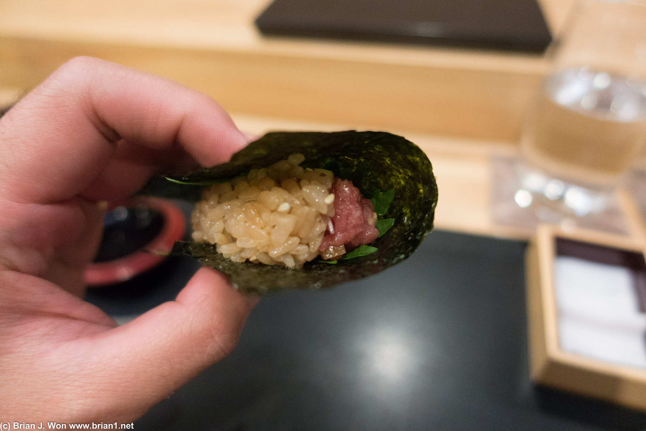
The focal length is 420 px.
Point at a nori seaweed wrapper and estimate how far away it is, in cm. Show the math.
Pixel: (345, 163)
Opposite edges: (176, 243), (434, 183)
Size in pixels = √((434 - 176)² + (243 - 183)²) = 265 px
Physical size ≈ 7.5 cm
Distance from the camera = focal length · physical size / size in pixels = 420 · 7.5 / 265 = 11.9 cm
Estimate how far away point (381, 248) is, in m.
0.12
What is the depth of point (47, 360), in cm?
10.5
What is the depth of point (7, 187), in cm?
11.4
